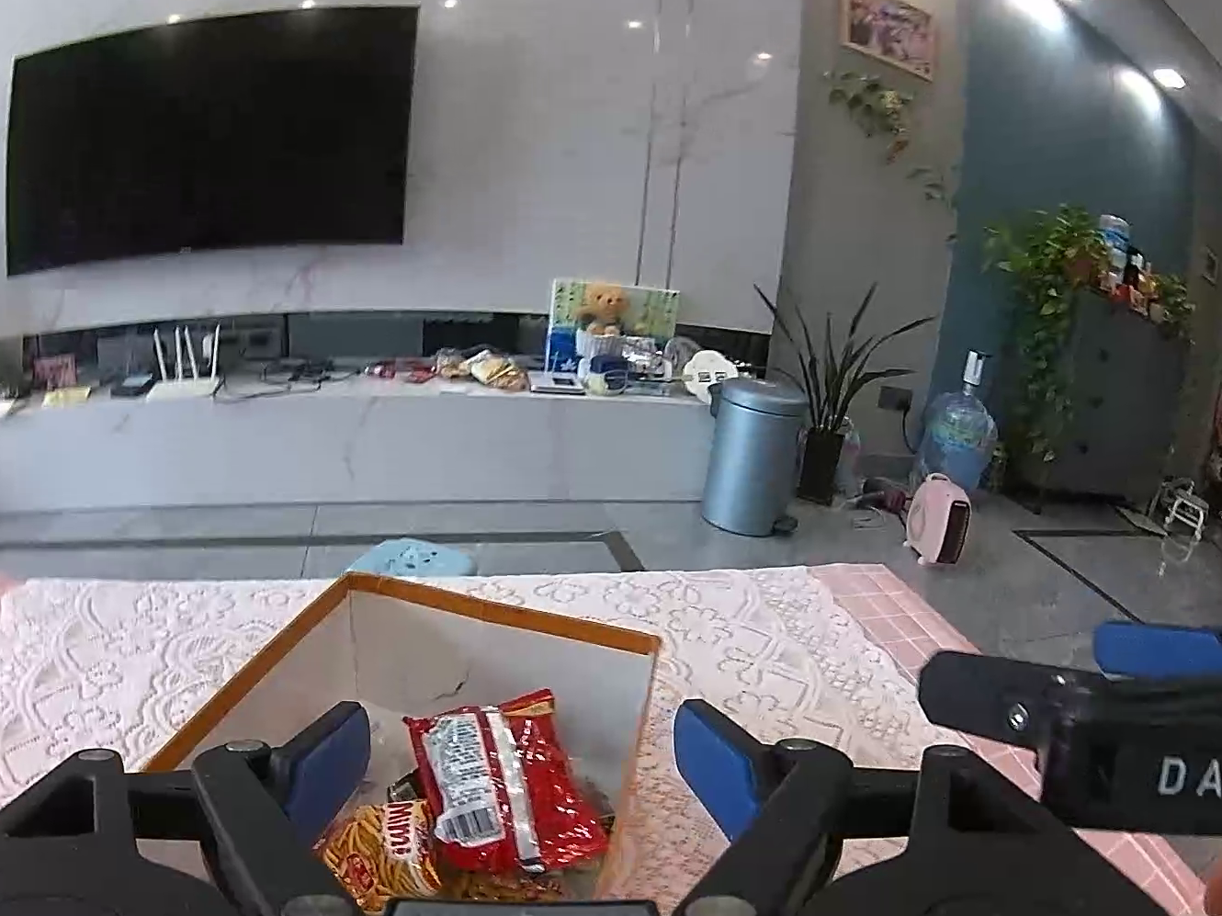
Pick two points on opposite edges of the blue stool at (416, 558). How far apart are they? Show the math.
Real size ≈ 20.7 cm
Opposite edges: (360, 556), (472, 560)
Size in the image = √((472 − 360)² + (560 − 556)²) = 112 px
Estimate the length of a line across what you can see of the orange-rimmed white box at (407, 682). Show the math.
Real size ≈ 13.3 cm
Opposite edges: (392, 782), (422, 584)
Size in the image = √((422 − 392)² + (782 − 584)²) = 200 px
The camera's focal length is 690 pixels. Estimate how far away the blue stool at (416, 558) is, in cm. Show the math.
Distance = focal length × real size / size in the image = 690 × 20.7 / 112 = 127.5 cm
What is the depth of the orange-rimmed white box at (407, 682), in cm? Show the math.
Distance = focal length × real size / size in the image = 690 × 13.3 / 200 = 45.9 cm
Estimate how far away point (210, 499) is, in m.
1.721
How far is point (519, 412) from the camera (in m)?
1.764
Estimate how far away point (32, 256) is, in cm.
143.9
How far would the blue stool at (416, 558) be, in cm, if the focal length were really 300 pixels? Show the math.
Distance = focal length × real size / size in the image = 300 × 20.7 / 112 = 55.4 cm
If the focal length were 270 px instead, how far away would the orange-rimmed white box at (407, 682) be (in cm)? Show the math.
Distance = focal length × real size / size in the image = 270 × 13.3 / 200 = 18.0 cm
